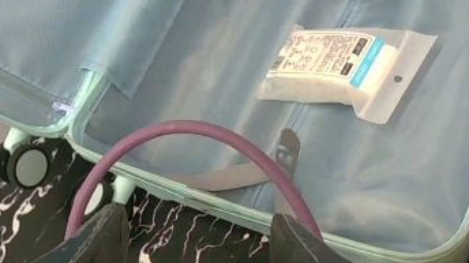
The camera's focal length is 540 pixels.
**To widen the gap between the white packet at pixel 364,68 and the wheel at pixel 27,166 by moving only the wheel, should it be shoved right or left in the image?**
left

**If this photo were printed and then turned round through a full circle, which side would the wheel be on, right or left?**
left

